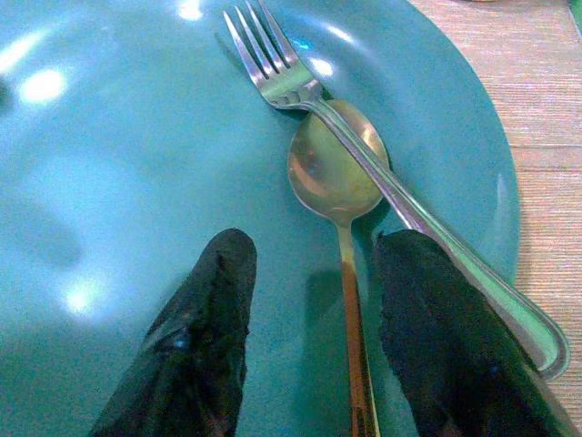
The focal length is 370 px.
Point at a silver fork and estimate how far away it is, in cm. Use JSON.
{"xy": [287, 86], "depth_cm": 15.0}
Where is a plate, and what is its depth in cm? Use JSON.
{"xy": [144, 146], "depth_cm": 14.3}
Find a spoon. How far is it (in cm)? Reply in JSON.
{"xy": [330, 182], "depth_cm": 13.0}
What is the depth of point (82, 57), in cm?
15.0
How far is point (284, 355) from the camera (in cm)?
11.1
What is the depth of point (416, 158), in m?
0.133
